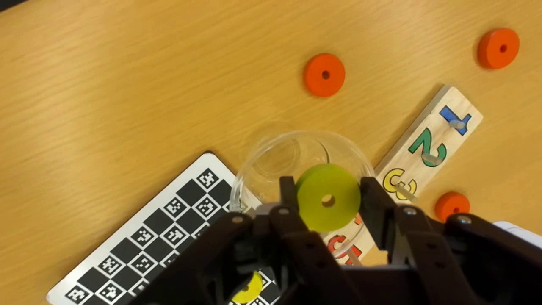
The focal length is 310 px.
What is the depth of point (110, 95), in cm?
25.8
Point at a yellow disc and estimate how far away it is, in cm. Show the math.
Location: (328, 216)
Edge pixels: (324, 163), (333, 231)
Size in pixels = √((333 − 324)² + (231 − 163)²) = 69 px
Physical size ≈ 3.7 cm
Distance from the camera = focal length × physical size ÷ size in pixels = 310 × 3.7 ÷ 69 = 16.6 cm
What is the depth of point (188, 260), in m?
0.096
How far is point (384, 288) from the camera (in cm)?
8.8
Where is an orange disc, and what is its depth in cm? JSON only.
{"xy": [324, 75], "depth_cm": 27.8}
